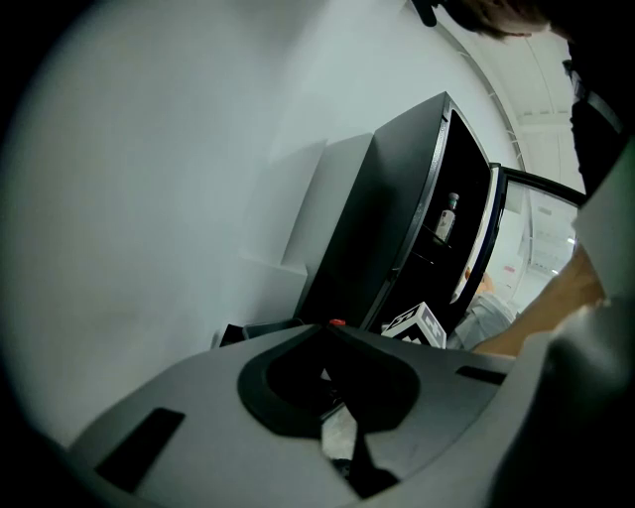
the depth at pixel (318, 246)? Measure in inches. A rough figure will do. ~24in
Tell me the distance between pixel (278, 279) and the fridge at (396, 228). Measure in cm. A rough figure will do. ~41cm
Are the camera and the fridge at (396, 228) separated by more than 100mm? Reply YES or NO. YES
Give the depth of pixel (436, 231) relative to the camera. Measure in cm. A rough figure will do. ~45cm
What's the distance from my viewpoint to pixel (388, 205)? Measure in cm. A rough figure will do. ~35cm
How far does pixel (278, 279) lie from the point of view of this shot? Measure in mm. ~515mm
